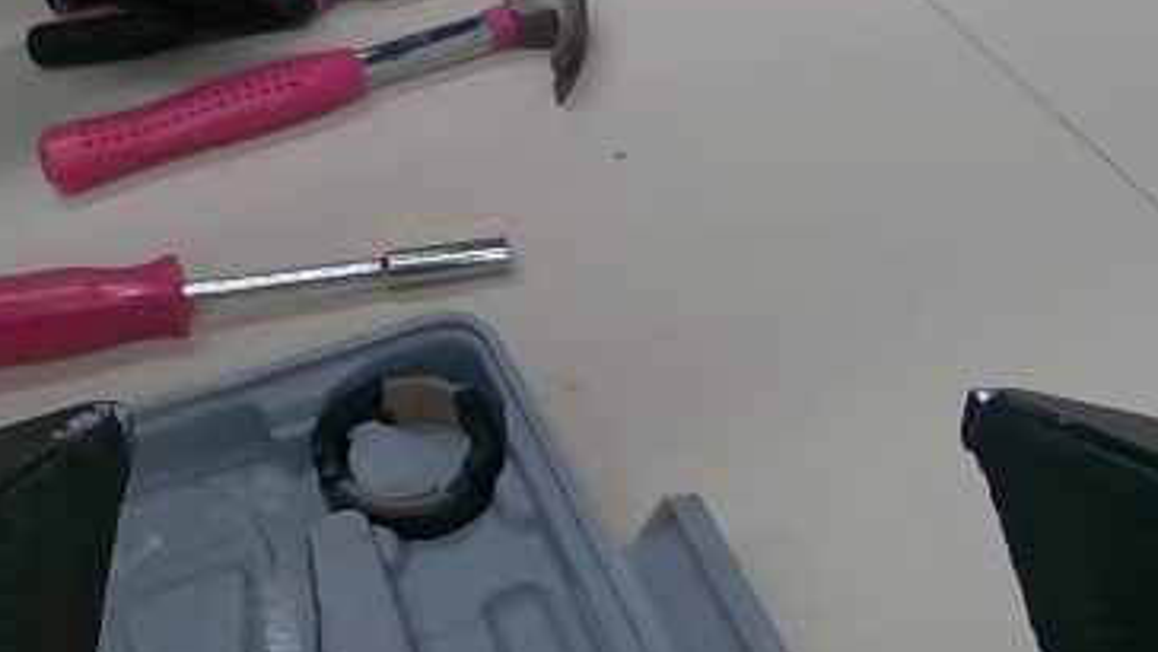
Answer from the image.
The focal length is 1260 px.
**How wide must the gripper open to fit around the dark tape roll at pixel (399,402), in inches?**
~1.7 inches

